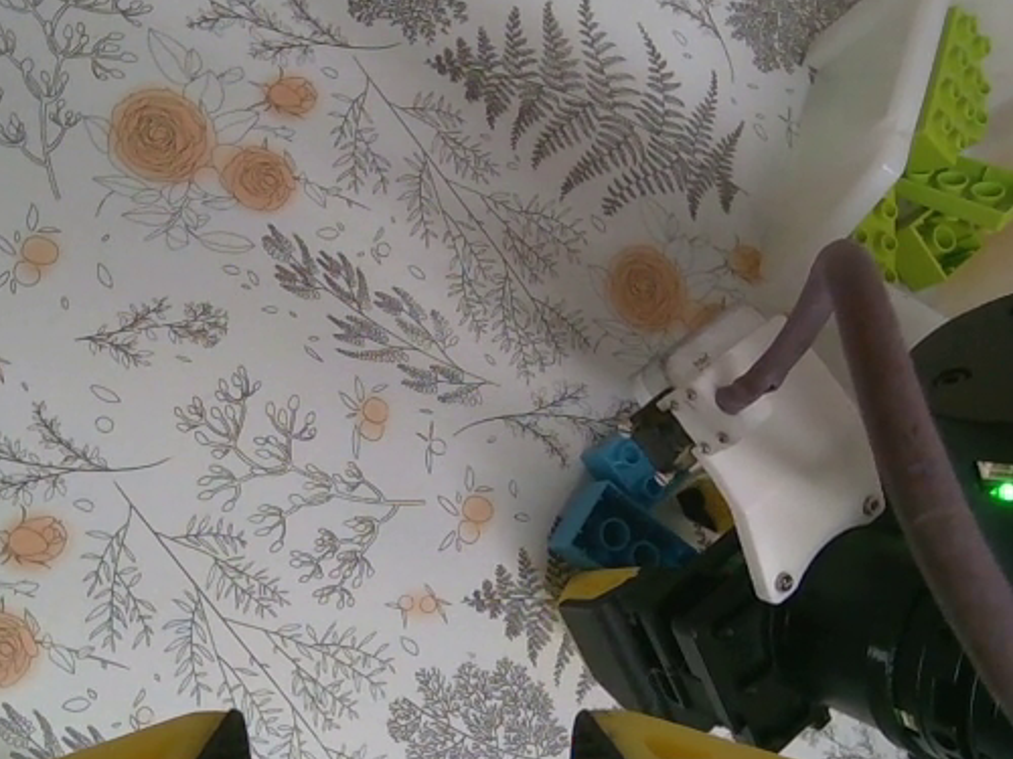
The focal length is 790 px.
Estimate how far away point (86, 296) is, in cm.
29.5
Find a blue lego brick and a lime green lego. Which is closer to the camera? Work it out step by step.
Blue lego brick: pixel (616, 462), depth: about 32.3 cm
Lime green lego: pixel (953, 114), depth: about 36.1 cm
Comparison: 32.3 < 36.1
Closer to the camera: blue lego brick
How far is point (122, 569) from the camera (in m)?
0.287
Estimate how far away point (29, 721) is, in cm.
27.4
